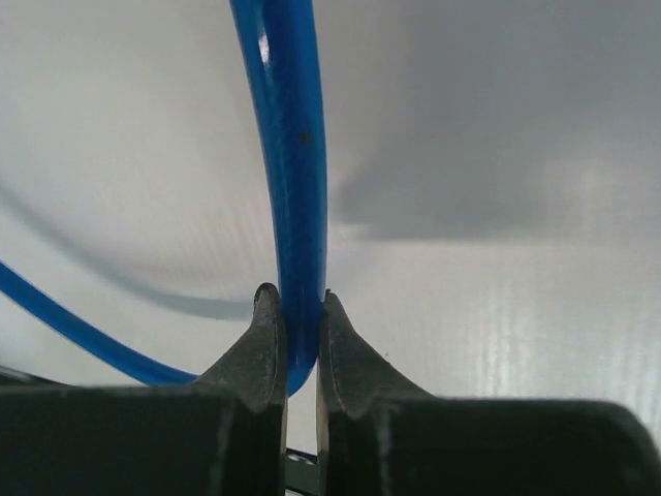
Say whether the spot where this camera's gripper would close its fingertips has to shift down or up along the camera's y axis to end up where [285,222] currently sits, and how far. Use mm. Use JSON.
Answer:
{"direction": "up", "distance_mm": 23}

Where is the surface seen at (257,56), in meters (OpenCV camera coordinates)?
(-0.013, -0.035, 0.081)

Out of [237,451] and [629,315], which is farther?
[629,315]

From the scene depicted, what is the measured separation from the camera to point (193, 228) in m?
0.190

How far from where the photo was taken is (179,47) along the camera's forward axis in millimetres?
143

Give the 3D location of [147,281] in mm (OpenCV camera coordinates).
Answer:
(-95, 17, 227)

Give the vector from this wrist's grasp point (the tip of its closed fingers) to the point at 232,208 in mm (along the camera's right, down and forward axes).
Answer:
(-30, -33, 25)

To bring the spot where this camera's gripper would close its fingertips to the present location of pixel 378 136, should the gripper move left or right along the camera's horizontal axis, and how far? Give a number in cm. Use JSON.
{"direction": "right", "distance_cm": 2.3}

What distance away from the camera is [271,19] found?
0.255 ft

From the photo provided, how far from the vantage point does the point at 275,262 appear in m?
0.184

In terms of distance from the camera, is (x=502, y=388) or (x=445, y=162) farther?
(x=502, y=388)

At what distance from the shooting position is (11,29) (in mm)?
165

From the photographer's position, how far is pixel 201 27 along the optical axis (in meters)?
0.136

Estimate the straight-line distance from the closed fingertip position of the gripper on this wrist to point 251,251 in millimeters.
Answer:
46

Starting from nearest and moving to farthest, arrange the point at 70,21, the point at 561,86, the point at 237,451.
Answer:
1. the point at 237,451
2. the point at 561,86
3. the point at 70,21

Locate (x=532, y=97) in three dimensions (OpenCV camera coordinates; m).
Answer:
(0.051, -0.038, 0.114)

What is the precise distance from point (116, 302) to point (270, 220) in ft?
0.450

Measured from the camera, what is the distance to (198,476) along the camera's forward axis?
0.098 feet

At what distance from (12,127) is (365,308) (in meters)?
0.181

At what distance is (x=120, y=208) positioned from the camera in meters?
0.202

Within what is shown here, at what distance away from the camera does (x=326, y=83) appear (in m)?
0.132

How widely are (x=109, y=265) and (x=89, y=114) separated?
0.288ft

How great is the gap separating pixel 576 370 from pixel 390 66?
0.120 meters

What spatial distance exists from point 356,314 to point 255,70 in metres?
0.118

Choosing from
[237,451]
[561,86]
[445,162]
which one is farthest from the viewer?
[445,162]
